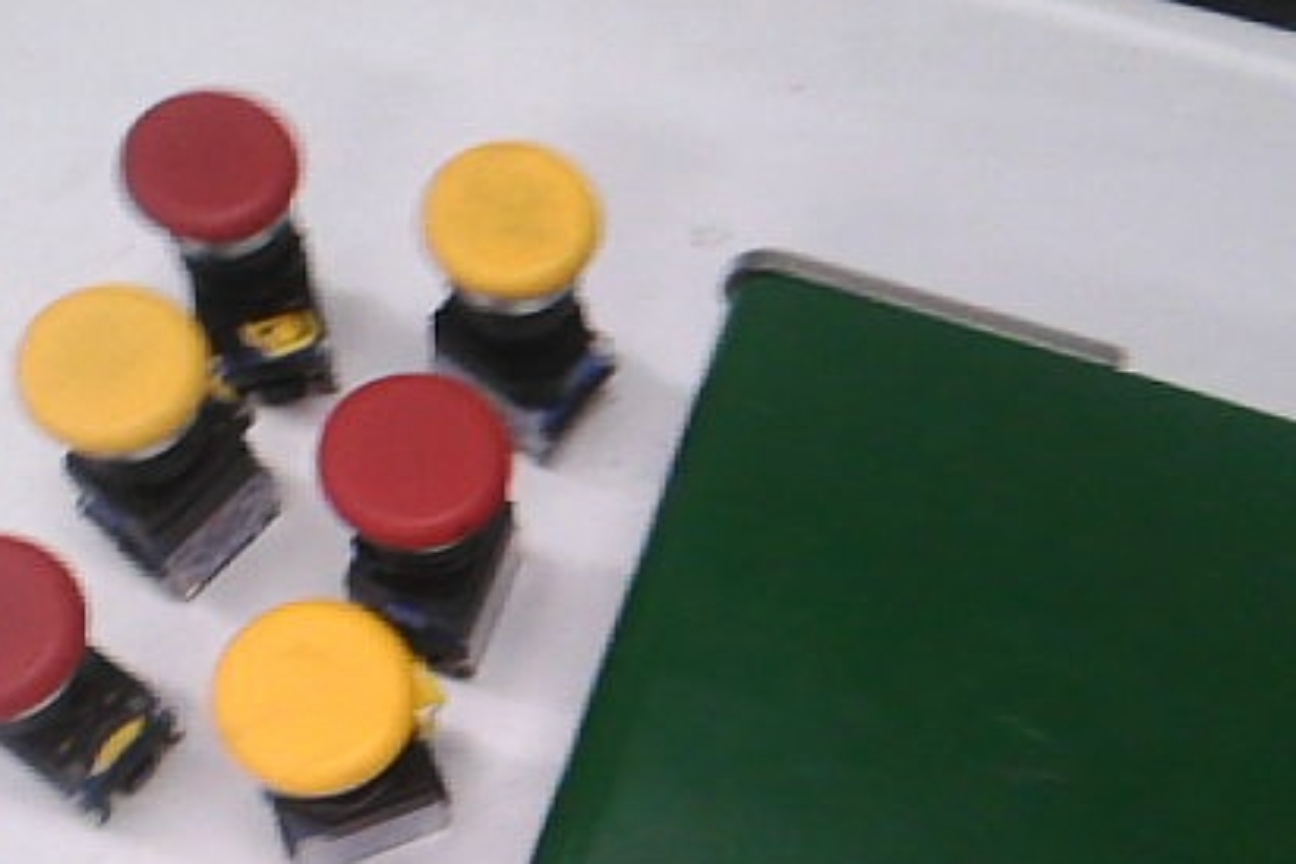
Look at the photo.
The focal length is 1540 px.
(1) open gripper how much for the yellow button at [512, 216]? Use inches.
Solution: 1.4 inches
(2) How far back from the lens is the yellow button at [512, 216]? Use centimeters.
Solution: 31.9 centimeters
